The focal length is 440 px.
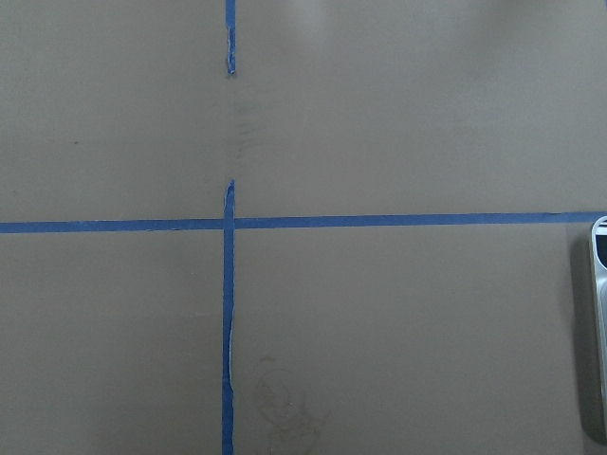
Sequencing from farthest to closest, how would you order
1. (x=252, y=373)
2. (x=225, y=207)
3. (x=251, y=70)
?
(x=251, y=70), (x=225, y=207), (x=252, y=373)

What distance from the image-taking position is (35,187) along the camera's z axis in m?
0.405

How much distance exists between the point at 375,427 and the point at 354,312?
9.8 cm

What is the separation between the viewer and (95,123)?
418mm

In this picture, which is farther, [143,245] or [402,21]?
[402,21]

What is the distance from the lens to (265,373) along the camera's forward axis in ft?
1.246

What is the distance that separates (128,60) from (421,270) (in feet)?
1.135

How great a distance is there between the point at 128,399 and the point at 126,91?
283 mm

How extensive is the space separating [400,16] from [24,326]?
1.508 feet

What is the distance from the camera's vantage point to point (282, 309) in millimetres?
390

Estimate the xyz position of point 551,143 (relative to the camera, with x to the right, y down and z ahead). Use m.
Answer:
(0.239, -0.084, 0.426)

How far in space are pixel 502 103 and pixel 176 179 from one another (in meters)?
0.323

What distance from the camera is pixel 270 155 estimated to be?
0.417m

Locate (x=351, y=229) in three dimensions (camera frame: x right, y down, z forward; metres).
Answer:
(0.044, 0.000, 0.406)

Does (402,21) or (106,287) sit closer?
(106,287)

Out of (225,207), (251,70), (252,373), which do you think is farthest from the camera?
(251,70)

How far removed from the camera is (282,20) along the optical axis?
17.46 inches

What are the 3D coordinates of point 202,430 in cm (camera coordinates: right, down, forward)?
(-8.5, 16.9, 37.0)

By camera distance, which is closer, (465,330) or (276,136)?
(465,330)

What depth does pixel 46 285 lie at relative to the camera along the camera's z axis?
389 millimetres

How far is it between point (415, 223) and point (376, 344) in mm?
116

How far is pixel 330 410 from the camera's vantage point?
376mm

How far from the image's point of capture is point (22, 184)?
1.330ft
